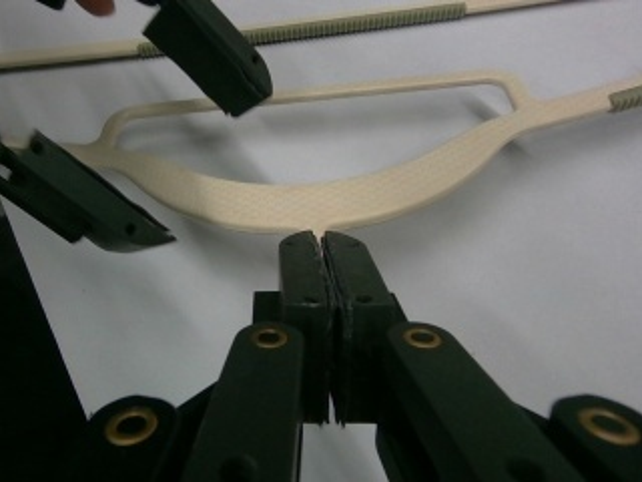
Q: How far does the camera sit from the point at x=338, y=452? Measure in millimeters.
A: The point at x=338, y=452 sits about 122 millimeters away.
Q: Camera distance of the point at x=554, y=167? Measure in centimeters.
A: Somewhere near 16.3 centimeters.
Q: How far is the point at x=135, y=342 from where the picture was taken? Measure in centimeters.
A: Estimated at 14.0 centimeters.
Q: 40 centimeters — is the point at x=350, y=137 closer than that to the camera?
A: yes
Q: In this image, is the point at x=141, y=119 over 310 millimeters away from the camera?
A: no
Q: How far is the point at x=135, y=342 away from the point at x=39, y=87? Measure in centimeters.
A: My estimate is 14.1 centimeters.
